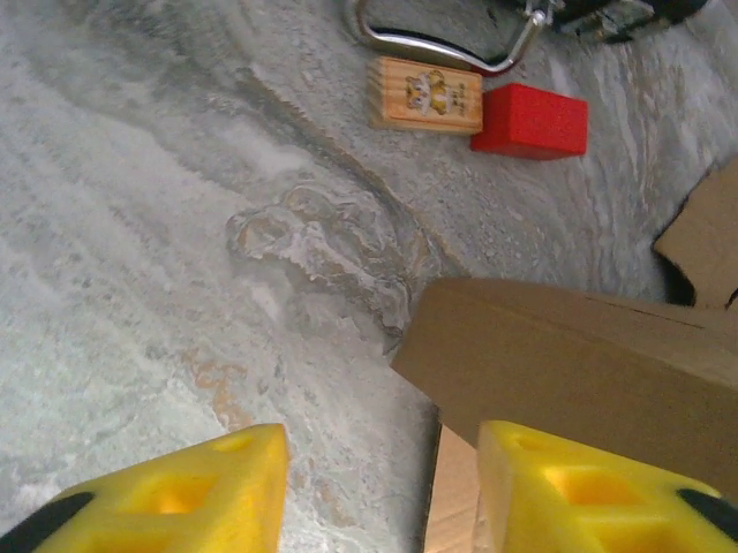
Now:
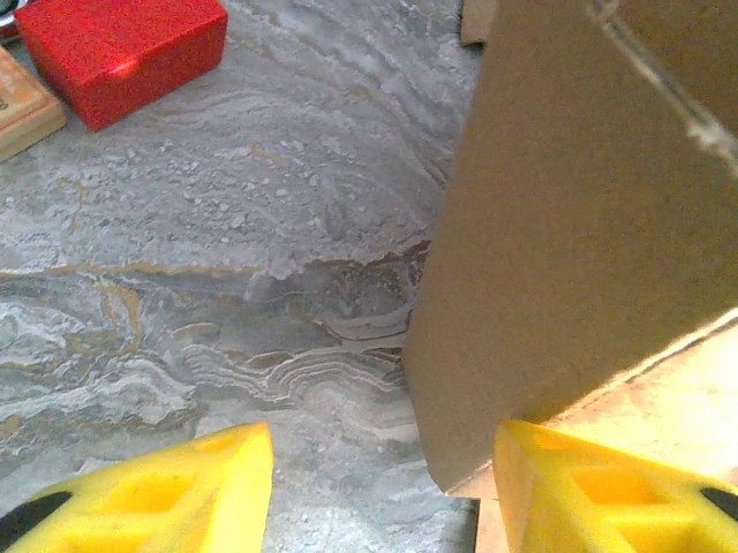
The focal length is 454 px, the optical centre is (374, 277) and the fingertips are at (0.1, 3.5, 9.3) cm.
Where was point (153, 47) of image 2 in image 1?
[538, 142]
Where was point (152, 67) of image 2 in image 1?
[524, 146]
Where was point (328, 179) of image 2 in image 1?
[541, 267]
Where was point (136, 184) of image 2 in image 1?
[466, 193]
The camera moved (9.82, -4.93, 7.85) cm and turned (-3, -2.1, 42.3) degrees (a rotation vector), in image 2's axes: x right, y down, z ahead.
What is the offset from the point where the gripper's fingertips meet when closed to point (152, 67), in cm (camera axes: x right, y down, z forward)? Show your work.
Same point in image 1: (524, 146)
Lens distortion: small
With the camera's turn undone = (524, 146) rotated by (3, 2.1, -42.3) degrees = (404, 45)
Shift in x = 404 - 152 = 252 px
Pixels from centre = 404 - 374 = 30 px
Depth = (focal length × move right - pixels from centre × move ahead) / shift = (454 × 9.82 - 30 × 7.85) / 252 = (4458.28 - 235.5) / 252 = 4222.78 / 252 = 16.8 cm
Right of the camera ≈ -8.3 cm
Down from the camera ≈ -7.8 cm
From the fingertips = (right, down, depth) - fingertips = (-8.3, -7.8, 16.8) - (0.1, 3.5, 9.3) = (-8.4, -11.3, 7.5) cm
Between the fingers? no
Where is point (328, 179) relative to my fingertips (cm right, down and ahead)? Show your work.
Same point in image 1: (541, 267)
Lens distortion: small
With the camera's turn undone = (541, 267) rotated by (3, 2.1, -42.3) degrees = (500, 127)
Shift in x = 500 - 328 = 172 px
Pixels from centre = 500 - 374 = 126 px
Depth = (focal length × move right - pixels from centre × move ahead) / shift = (454 × 9.82 - 126 × 7.85) / 172 = (4458.28 - 989.1) / 172 = 3469.18 / 172 = 20.2 cm
Right of the camera = (x - centre x) × depth / focal length = (328 - 374) × 20.2 / 454 = -2.0 cm
Down from the camera = (y - centre y) × depth / focal length = (179 - 277) × 20.2 / 454 = -4.4 cm
From the fingertips = (right, down, depth) - fingertips = (-2.0, -4.4, 20.2) - (0.1, 3.5, 9.3) = (-2.1, -7.9, 10.9) cm
Between the fingers? no
